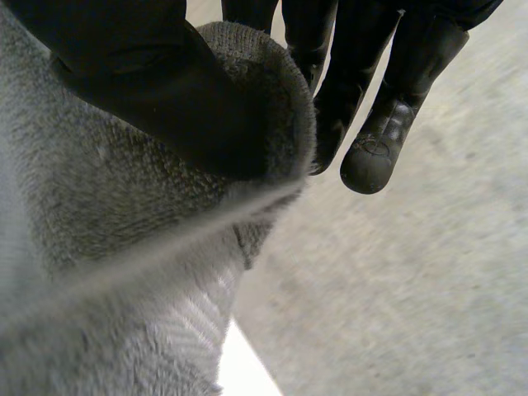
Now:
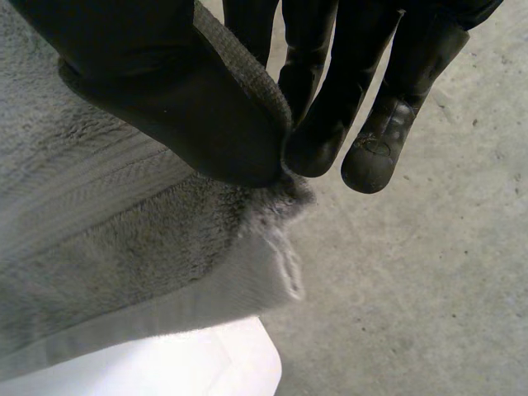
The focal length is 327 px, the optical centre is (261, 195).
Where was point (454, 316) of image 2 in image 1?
[471, 356]
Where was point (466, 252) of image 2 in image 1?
[476, 287]
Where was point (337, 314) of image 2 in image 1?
[348, 361]
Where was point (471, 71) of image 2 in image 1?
[460, 106]
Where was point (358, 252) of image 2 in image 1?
[365, 294]
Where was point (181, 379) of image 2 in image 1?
out of view
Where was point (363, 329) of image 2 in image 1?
[377, 375]
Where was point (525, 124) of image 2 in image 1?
[521, 154]
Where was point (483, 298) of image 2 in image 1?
[500, 335]
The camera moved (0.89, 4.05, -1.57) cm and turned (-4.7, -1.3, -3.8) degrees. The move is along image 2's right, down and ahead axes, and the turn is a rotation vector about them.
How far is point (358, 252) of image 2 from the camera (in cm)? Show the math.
In image 1: (365, 294)
Lens distortion: small
Without the rotation = (365, 294) rotated by (4.7, 1.3, 3.8) degrees = (365, 273)
Disparity in y = 273 - 252 = 21 px
Pixels from centre = 273 - 195 = 78 px
Depth = (focal length * move down - pixels from centre * move ahead) / disparity = (327 * 4.05 - 78 * (-1.57)) / 21 = (1324.35 - (-122.46)) / 21 = 1446.81 / 21 = 68.9 cm
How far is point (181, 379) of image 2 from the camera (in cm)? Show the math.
In image 1: out of view, so can't triangulate
Depth ≈ 49.0 cm
